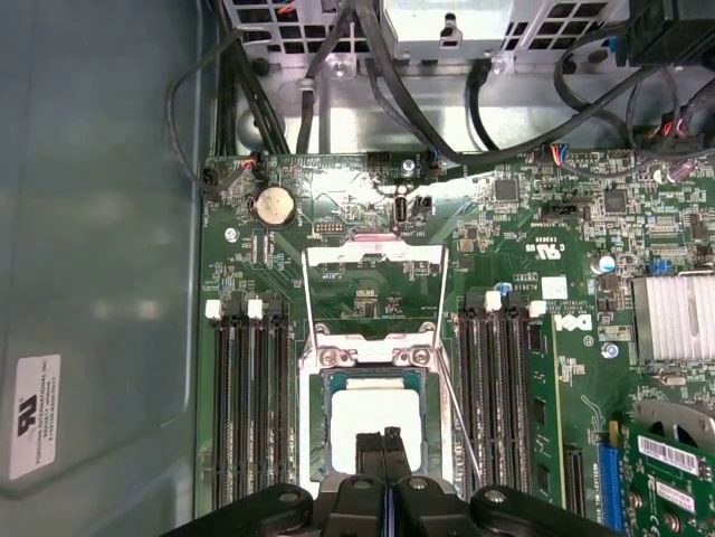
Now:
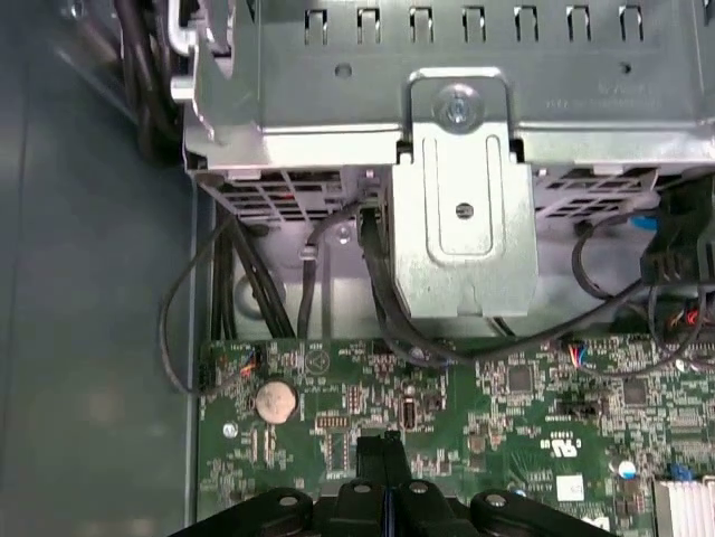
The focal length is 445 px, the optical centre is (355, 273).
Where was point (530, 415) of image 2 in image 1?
[515, 222]
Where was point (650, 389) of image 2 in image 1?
[629, 199]
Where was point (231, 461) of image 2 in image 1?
[232, 264]
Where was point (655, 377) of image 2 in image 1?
[634, 188]
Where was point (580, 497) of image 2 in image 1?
[563, 296]
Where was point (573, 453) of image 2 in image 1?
[557, 256]
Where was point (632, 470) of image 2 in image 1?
[613, 265]
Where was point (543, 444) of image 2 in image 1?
[528, 248]
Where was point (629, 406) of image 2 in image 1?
[610, 214]
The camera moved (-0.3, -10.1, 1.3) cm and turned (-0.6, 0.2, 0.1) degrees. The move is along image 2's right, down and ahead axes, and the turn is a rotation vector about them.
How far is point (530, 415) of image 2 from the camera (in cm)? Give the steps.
Match in image 1: (515, 222)
Lens distortion: small
With the camera's turn undone = (515, 222) rotated by (0.6, -0.2, -0.1) degrees = (513, 217)
Shift in y = 217 − 415 = -198 px
Pixels from centre = 217 − 273 = -56 px
Depth = (focal length × move down − pixels from centre × move ahead) ÷ shift = (445 × (-10.1) − (-56) × 1.3) ÷ (-198) = (-4494.5 − (-72.8)) ÷ (-198) = -4421.7 ÷ (-198) = 22.3 cm
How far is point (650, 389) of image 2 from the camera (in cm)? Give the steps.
Match in image 1: (629, 199)
Lens distortion: small
With the camera's turn undone = (629, 199) rotated by (0.6, -0.2, -0.1) degrees = (627, 194)
Shift in y = 194 − 389 = -195 px
Pixels from centre = 194 − 273 = -79 px
Depth = (focal length × move down − pixels from centre × move ahead) ÷ shift = (445 × (-10.1) − (-79) × 1.3) ÷ (-195) = (-4494.5 − (-102.7)) ÷ (-195) = -4391.8 ÷ (-195) = 22.5 cm
